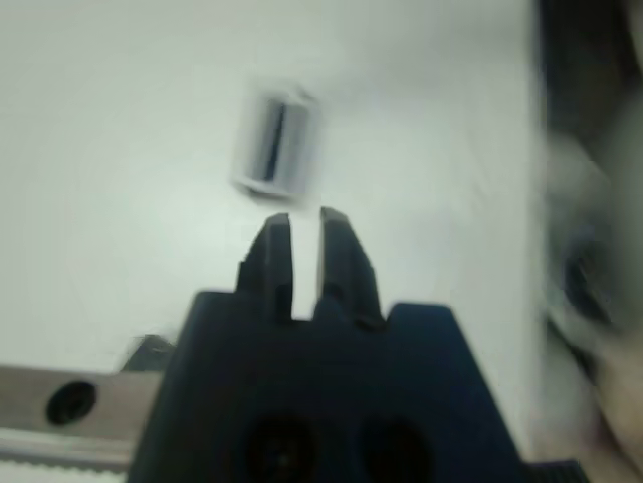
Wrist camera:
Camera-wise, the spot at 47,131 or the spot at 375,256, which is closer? Pretty sure it's the spot at 375,256.
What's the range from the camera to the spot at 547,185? The spot at 547,185 sits about 24.8 cm away.
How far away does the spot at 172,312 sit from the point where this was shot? I'd estimate 26.8 cm.
